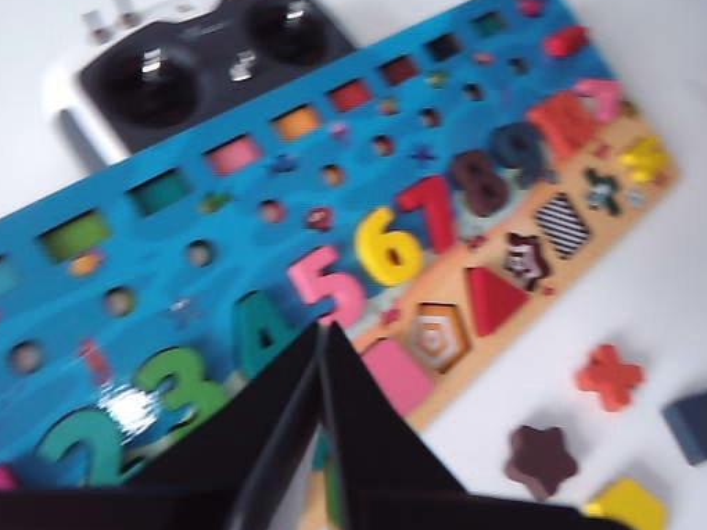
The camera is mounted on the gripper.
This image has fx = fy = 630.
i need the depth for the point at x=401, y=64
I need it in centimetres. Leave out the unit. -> 35.1
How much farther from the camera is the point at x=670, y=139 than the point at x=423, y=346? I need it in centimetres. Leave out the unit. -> 16.8
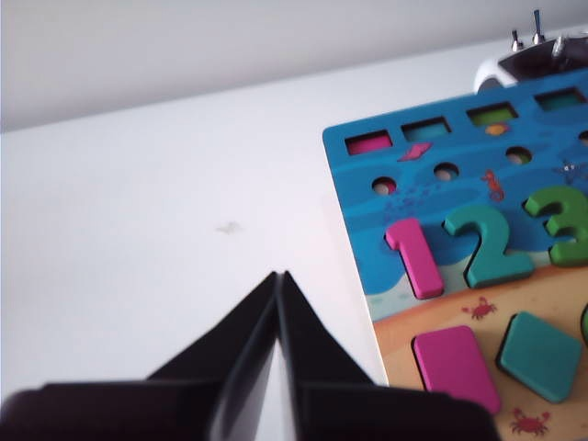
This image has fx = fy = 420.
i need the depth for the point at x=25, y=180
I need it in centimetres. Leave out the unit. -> 39.0
